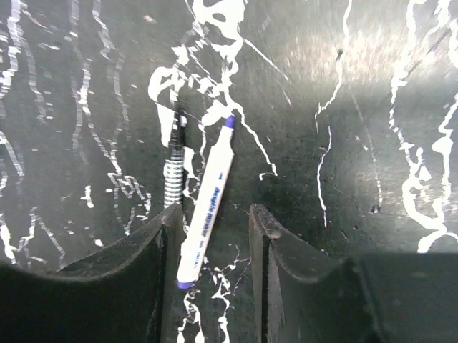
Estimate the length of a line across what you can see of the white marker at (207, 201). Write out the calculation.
True size ~ 11.1 cm
Opposite edges: (182, 288), (233, 115)
Apparent size = sqrt((233 - 182)**2 + (288 - 115)**2) = 180 px
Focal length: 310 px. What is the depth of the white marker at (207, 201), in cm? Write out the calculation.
Depth = focal length * true size / apparent size = 310 * 11.1 / 180 = 19.1 cm
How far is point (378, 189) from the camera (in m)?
0.155
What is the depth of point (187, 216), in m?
0.195
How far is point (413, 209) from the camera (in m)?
0.152
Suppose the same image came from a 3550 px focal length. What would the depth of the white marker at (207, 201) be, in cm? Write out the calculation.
Depth = focal length * true size / apparent size = 3550 * 11.1 / 180 = 218.9 cm
